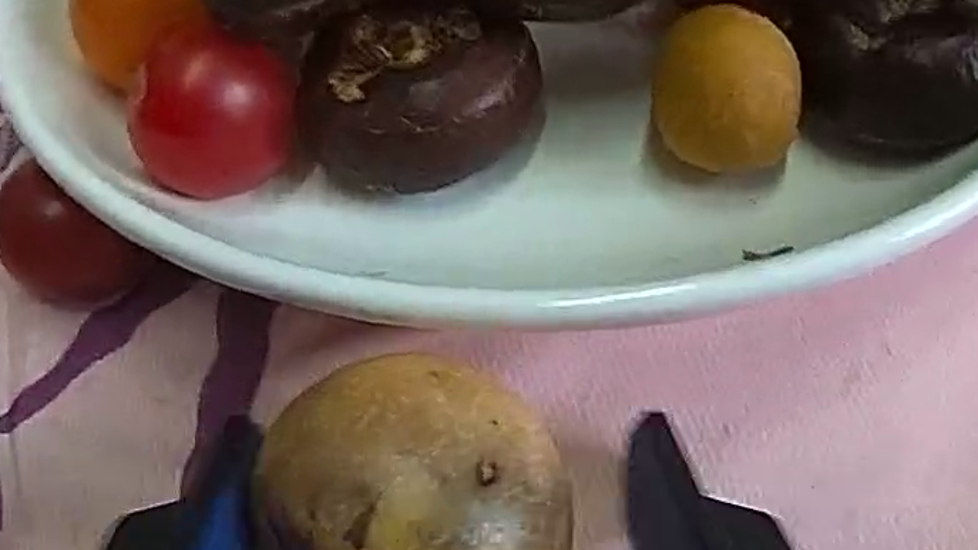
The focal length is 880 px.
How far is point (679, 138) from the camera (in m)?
0.14
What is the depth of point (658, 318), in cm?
10.2
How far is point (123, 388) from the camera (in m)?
0.15
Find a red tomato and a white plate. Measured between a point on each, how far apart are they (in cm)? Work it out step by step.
Red tomato: pixel (212, 101), depth ~ 13.6 cm
White plate: pixel (584, 230), depth ~ 14.2 cm
Gap across the image ~ 6.3 cm
Depth gap = 14.2 - 13.6 = 0.6 cm
Straight-line distance = sqrt(gap across the image**2 + depth gap**2) = sqrt(6.3**2 + 0.6**2) = 6.3 cm
